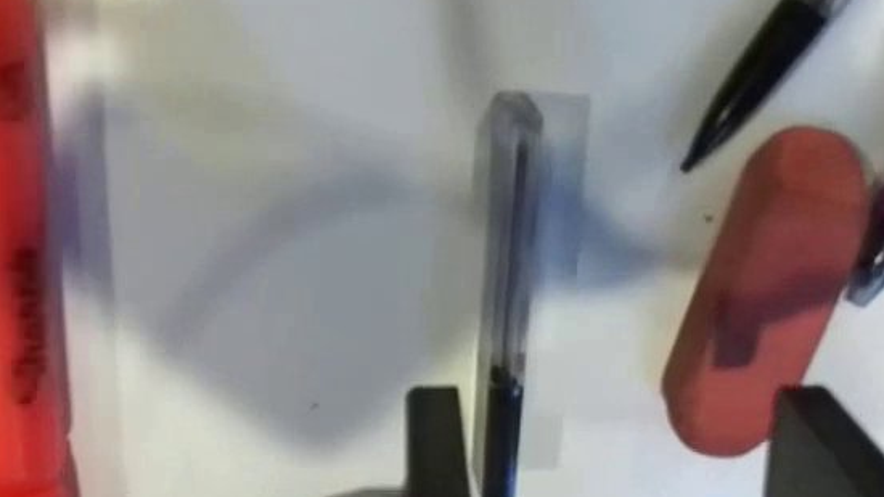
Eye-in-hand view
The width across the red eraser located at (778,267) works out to 22 mm.
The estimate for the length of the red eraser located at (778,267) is 60 mm.
